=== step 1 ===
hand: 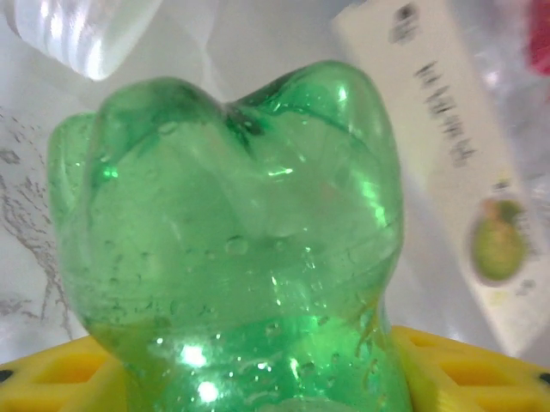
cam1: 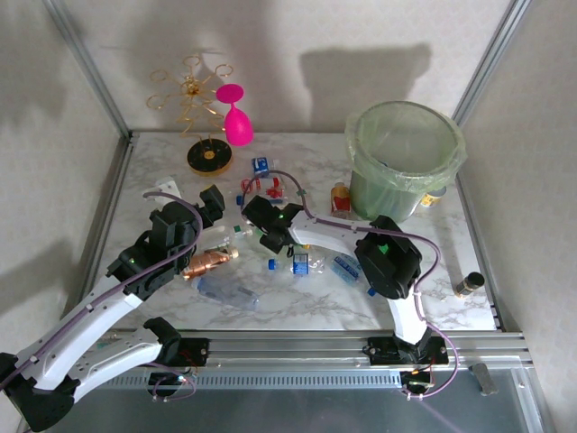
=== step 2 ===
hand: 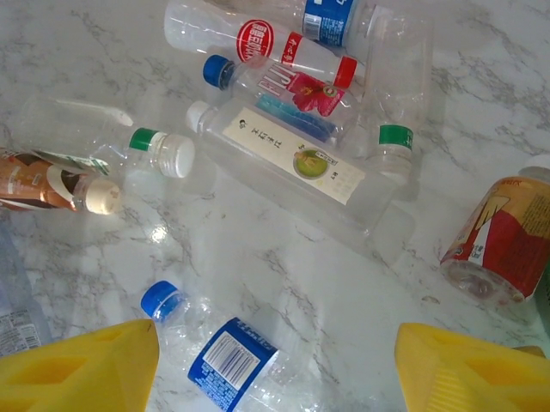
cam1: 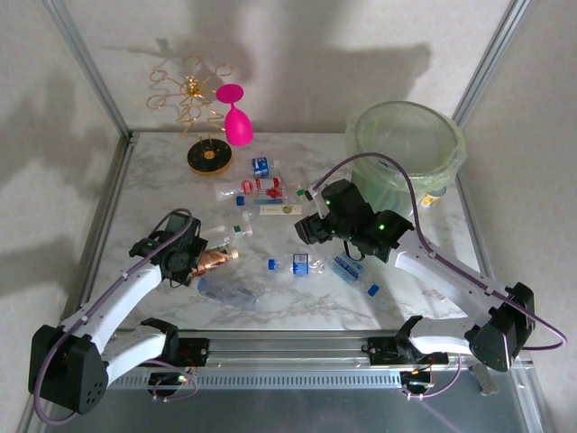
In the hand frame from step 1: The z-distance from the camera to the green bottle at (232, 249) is six centimetres.
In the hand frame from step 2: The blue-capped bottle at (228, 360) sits twenty-three centimetres from the camera.
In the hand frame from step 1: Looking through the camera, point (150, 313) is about six centimetres away.
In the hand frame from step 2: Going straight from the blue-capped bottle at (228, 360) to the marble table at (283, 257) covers eleven centimetres.
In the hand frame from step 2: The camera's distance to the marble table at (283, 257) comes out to thirty-one centimetres.
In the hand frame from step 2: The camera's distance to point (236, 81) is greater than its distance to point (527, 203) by eight centimetres.
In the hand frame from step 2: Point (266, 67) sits thirty-two centimetres from the camera.
